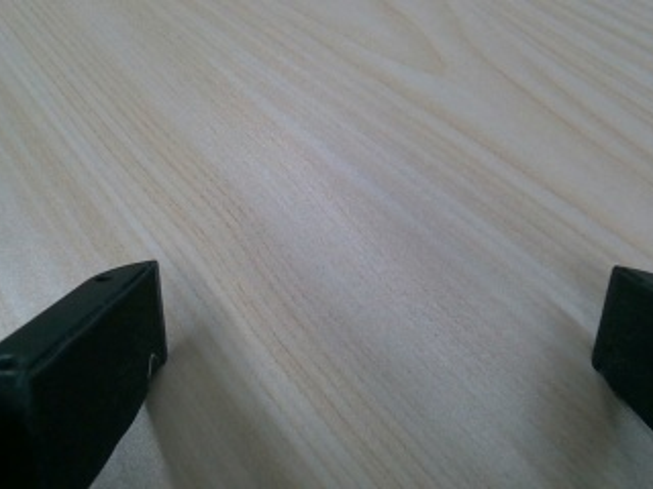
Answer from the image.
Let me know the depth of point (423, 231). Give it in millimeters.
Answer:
111 mm.
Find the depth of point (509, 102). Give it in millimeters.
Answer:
130 mm.
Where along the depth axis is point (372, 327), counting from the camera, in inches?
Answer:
3.9 in.
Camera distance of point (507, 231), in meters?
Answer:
0.110 m.
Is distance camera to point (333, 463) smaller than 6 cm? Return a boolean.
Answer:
False
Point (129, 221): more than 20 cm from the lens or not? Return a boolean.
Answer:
False
